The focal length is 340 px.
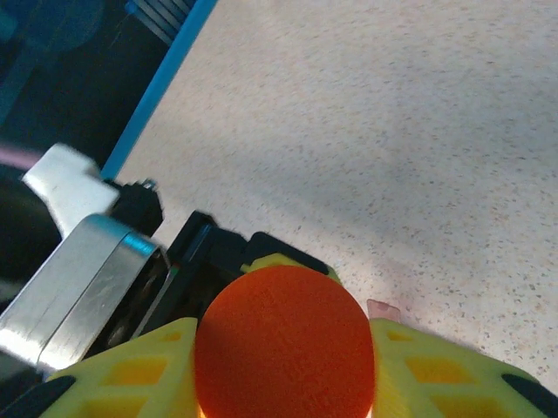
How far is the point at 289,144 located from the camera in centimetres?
44.0

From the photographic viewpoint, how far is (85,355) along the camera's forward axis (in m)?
0.086

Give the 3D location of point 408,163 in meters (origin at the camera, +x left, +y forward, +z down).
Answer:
(-0.132, 0.352, -0.051)

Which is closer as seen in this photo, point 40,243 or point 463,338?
point 40,243

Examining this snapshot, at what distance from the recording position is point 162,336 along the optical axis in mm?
81

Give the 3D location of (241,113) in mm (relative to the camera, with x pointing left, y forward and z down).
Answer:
(57, 504, -146)

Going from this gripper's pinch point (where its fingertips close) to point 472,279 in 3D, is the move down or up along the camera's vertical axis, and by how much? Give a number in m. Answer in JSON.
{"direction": "down", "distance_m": 0.023}

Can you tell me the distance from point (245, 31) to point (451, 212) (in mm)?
444

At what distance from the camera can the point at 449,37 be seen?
37.1 centimetres

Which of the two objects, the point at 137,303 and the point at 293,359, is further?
the point at 137,303

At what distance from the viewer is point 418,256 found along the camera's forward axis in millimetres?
320

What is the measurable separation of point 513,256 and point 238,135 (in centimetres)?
36.3

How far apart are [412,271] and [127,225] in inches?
10.86

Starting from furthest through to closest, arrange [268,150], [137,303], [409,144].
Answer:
[268,150] > [409,144] > [137,303]

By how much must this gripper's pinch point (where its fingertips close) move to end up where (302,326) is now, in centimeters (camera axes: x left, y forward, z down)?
(-0.4, -0.6, -0.5)

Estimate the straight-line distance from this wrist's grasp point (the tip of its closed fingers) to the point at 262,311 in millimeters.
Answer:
11

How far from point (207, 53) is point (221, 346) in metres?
0.612

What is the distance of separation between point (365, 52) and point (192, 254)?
0.372 m

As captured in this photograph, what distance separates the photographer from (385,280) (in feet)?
1.077

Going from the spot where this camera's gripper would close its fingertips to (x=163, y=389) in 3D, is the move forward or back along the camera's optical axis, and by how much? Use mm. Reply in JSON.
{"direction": "back", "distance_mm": 31}

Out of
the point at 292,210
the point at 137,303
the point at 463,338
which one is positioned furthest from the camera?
the point at 292,210

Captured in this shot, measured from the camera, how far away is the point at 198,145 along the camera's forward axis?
1.749 feet

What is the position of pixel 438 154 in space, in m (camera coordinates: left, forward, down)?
(-0.158, 0.340, -0.058)

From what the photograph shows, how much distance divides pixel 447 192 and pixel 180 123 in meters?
0.432

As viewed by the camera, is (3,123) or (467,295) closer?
(467,295)

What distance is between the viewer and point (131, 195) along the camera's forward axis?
0.374 feet

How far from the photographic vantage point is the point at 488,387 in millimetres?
60
